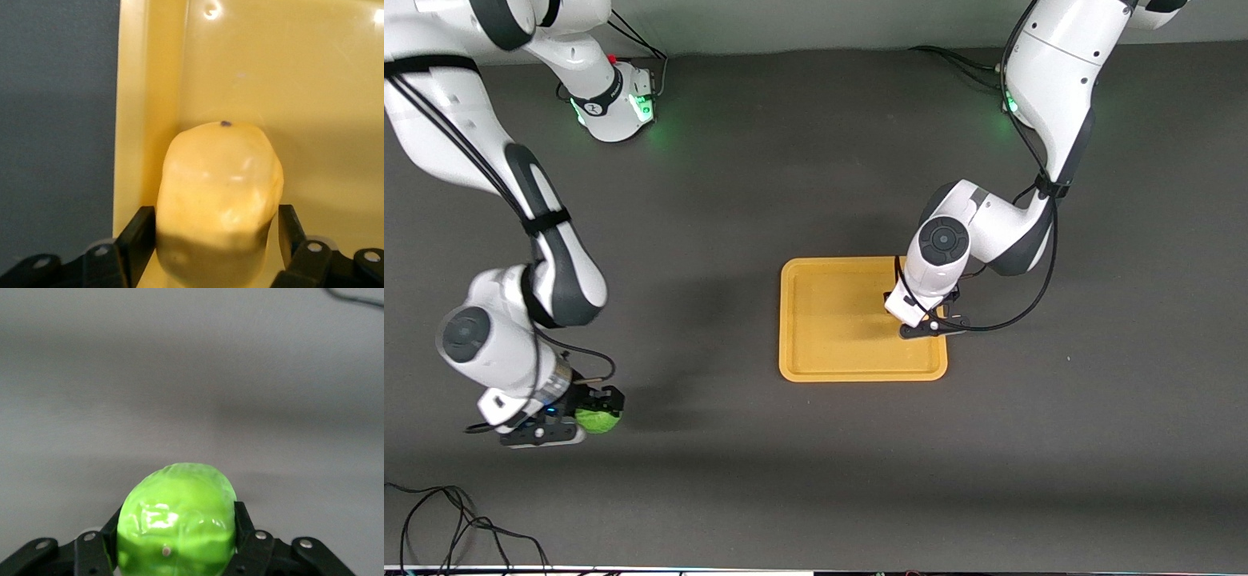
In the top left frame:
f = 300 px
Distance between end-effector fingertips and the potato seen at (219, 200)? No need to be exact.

Distance from the fingertips to the potato seen at (219, 200): 2 inches.

